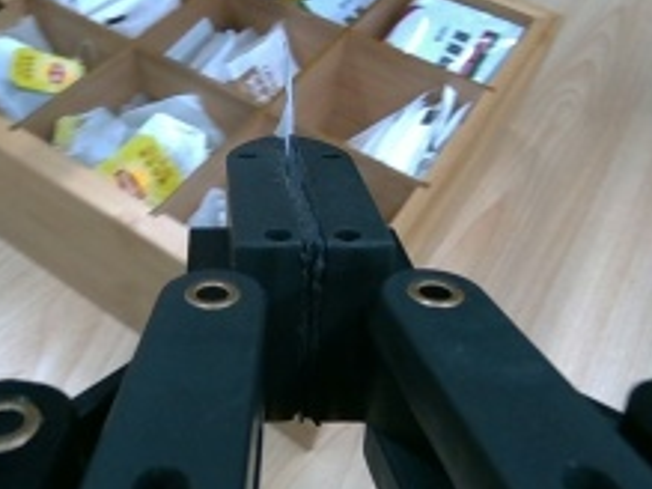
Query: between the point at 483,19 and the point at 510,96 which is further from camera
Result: point at 483,19
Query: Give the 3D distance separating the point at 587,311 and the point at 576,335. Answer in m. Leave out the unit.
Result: 0.016
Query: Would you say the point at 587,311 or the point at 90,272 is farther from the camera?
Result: point at 587,311
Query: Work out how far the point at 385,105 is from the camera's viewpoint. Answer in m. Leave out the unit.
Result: 0.313
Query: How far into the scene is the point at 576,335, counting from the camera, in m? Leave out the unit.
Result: 0.306
